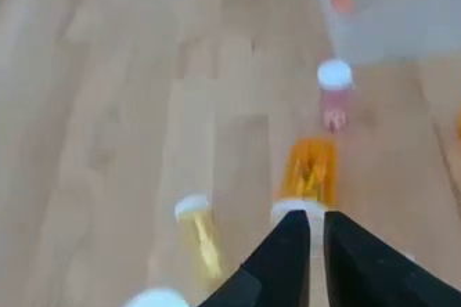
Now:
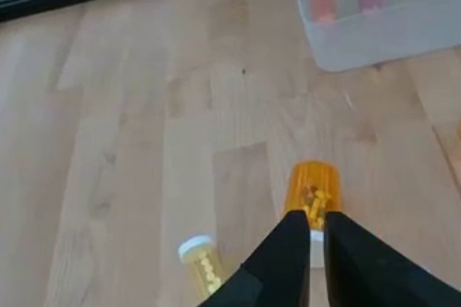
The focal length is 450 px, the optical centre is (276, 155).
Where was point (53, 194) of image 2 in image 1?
[53, 142]
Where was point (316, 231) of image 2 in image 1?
[312, 203]
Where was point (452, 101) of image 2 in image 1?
[454, 94]
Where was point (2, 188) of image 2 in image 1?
[2, 132]
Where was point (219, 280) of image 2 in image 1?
[212, 240]
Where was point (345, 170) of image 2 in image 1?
[343, 150]
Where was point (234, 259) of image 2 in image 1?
[228, 222]
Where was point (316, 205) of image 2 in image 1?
[312, 179]
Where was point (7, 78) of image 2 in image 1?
[14, 23]
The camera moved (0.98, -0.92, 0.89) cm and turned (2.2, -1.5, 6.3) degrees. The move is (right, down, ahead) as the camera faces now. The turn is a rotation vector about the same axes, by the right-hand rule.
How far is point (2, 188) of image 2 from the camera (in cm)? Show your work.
Same point in image 1: (2, 132)
Lens distortion: small
Without the rotation = (2, 132) rotated by (-2.2, 1.5, -6.3) degrees = (18, 179)
Disparity in x = 18 - 2 = 16 px
Pixels from centre = 18 - 276 = -258 px
Depth = (focal length * move right - pixels from centre * move ahead) / disparity = (450 * 0.98 - (-258) * 0.89) / 16 = (441 - (-229.62)) / 16 = 670.62 / 16 = 41.9 cm
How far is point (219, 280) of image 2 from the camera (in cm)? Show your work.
Same point in image 1: (212, 240)
Lens distortion: small
Without the rotation = (212, 240) rotated by (-2.2, 1.5, -6.3) degrees = (234, 264)
Disparity in y = 264 - 280 = -16 px
Pixels from centre = 264 - 155 = 109 px
Depth = (focal length * move down - pixels from centre * move ahead) / disparity = (450 * (-0.92) - 109 * 0.89) / (-16) = (-414 - 97.01) / (-16) = -511.01 / (-16) = 31.9 cm
